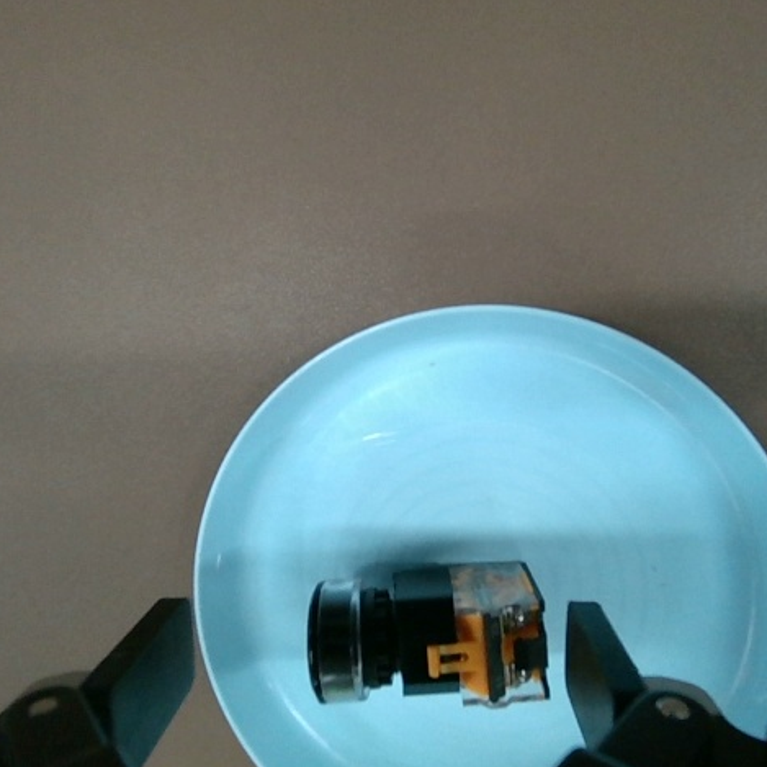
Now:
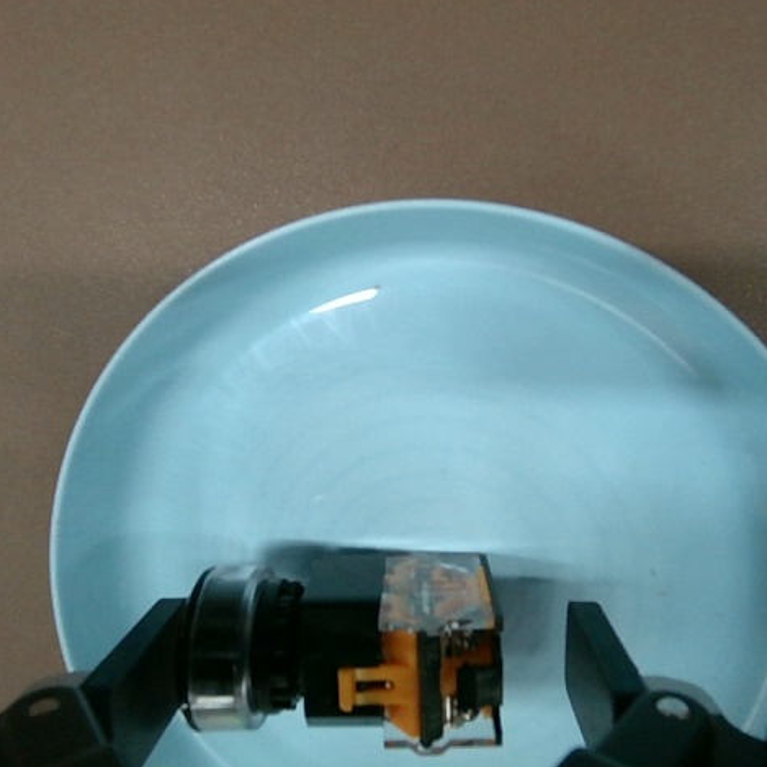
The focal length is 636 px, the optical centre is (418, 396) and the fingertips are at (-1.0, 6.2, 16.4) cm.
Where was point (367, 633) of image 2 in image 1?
[445, 620]
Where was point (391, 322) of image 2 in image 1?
[445, 390]
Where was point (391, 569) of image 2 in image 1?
[455, 576]
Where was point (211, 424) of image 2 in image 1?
[310, 472]
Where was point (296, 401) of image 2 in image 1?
[374, 452]
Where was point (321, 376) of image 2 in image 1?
[392, 433]
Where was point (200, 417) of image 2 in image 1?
[301, 468]
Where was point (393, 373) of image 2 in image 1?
[447, 427]
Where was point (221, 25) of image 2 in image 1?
[307, 183]
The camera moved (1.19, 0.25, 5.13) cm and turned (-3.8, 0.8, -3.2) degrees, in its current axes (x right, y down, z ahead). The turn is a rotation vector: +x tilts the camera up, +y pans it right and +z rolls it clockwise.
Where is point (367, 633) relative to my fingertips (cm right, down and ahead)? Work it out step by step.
In image 1: (445, 620)
Lens distortion: small
Corrected for the turn = (445, 620) rotated by (3.8, -0.8, 3.2) degrees = (425, 574)
Disparity in y = 574 − 633 = -59 px
Pixels from centre = 574 − 396 = 178 px
Depth = (focal length × move down − pixels from centre × move ahead) ÷ disparity = (636 × 0.25 − 178 × 5.13) ÷ (-59) = (159 − 913.14) ÷ (-59) = -754.14 ÷ (-59) = 12.8 cm
Right of the camera = (x − centre x) × depth ÷ focal length = (367 − 418) × 12.8 ÷ 636 = -1.0 cm
Down from the camera = (y − centre y) × depth ÷ focal length = (633 − 396) × 12.8 ÷ 636 = 4.8 cm
From the fingertips = (right, down, depth) − fingertips = (-1.0, 4.8, 12.8) − (-1.0, 6.2, 16.4) = (0.0, -1.4, -3.6) cm
Would the fingertips close on that exact spot? maybe
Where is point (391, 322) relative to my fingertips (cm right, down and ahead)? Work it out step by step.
In image 1: (445, 390)
Lens distortion: small
Corrected for the turn = (445, 390) rotated by (3.8, -0.8, 3.2) degrees = (438, 349)
Disparity in x = 438 − 391 = 47 px
Pixels from centre = 438 − 418 = 20 px
Depth = (focal length × move right − pixels from centre × move ahead) ÷ disparity = (636 × 1.19 − 20 × 5.13) ÷ 47 = (756.84 − 102.6) ÷ 47 = 654.24 ÷ 47 = 13.9 cm
Right of the camera = (x − centre x) × depth ÷ focal length = (391 − 418) × 13.9 ÷ 636 = -0.6 cm
Down from the camera = (y − centre y) × depth ÷ focal length = (322 − 396) × 13.9 ÷ 636 = -1.6 cm
From the fingertips = (right, down, depth) − fingertips = (-0.6, -1.6, 13.9) − (-1.0, 6.2, 16.4) = (0.4, -7.8, -2.5) cm
Would the fingertips close on that exact spot? no
